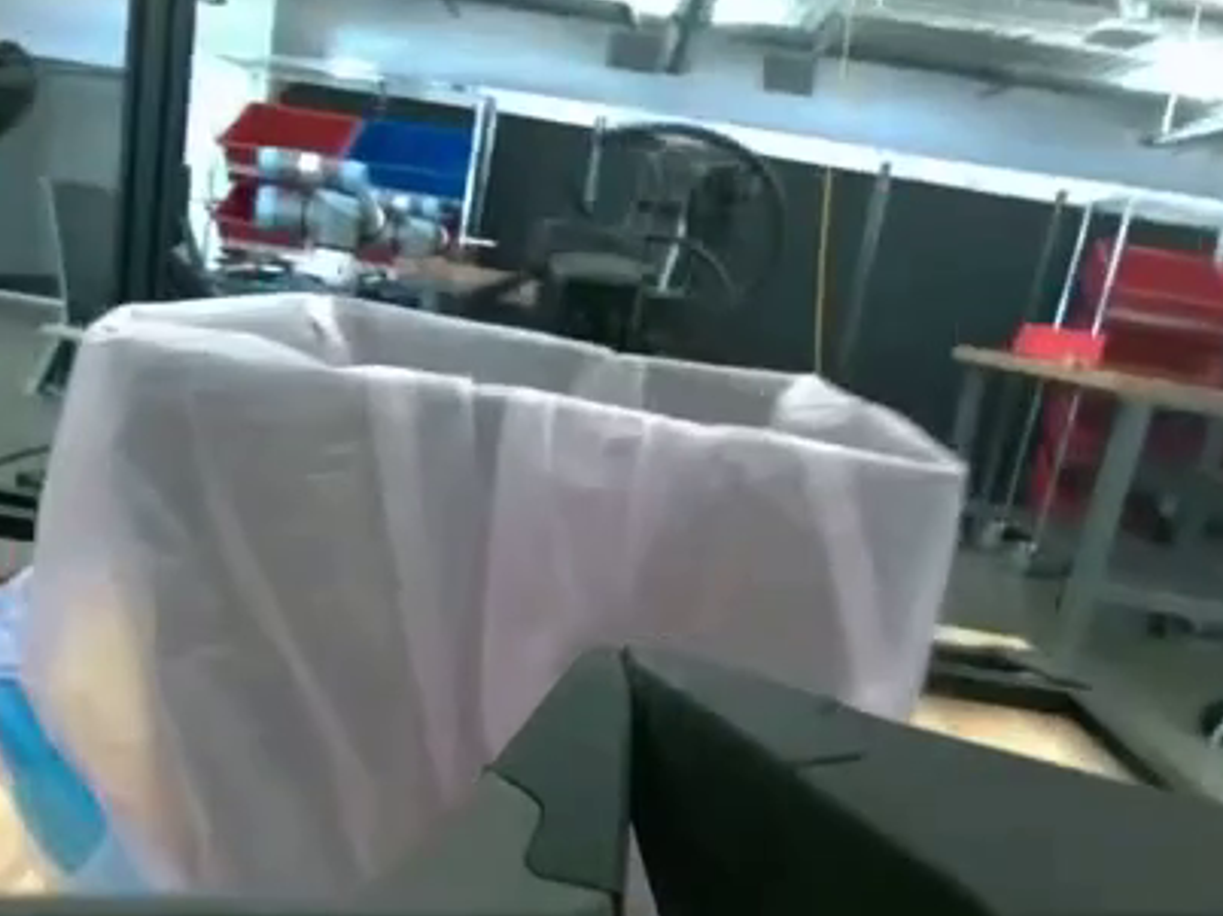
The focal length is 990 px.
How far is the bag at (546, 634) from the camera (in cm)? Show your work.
Actual size ≈ 19.5 cm
Endpoints: (33, 561), (916, 688)
Apparent size = √((916 - 33)² + (688 - 561)²) = 892 px
Distance from the camera = focal length · actual size / apparent size = 990 · 19.5 / 892 = 21.6 cm
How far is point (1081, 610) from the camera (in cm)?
292.5
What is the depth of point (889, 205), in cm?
443.0
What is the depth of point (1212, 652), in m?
3.46
